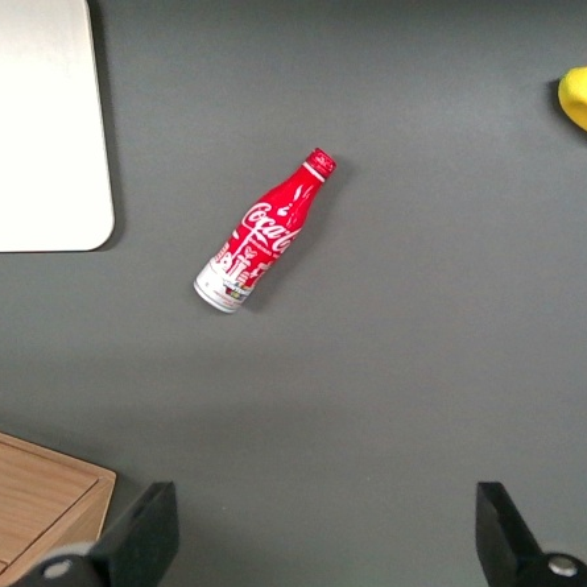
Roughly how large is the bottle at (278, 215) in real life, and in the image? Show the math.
Real size ≈ 18.5 cm
Endpoints: (209, 301), (327, 156)
Size in the image = sqrt((327 - 209)^2 + (301 - 156)^2) = 187 px
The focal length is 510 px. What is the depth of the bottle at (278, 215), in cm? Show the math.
Distance from the camera = focal length * real size / size in the image = 510 * 18.5 / 187 = 50.5 cm
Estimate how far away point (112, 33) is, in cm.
50.5
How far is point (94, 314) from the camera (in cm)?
56.6
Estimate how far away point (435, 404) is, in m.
0.580
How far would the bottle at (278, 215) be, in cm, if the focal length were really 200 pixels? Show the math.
Distance from the camera = focal length * real size / size in the image = 200 * 18.5 / 187 = 19.8 cm
